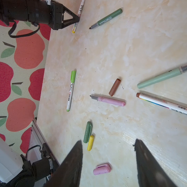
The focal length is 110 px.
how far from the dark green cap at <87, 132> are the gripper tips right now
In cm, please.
25.3 centimetres
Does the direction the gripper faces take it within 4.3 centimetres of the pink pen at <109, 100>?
no
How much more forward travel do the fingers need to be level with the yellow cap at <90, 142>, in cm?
14.8 centimetres
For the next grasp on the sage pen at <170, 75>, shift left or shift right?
right
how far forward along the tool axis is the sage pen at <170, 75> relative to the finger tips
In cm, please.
11.3 centimetres
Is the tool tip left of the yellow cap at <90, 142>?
no
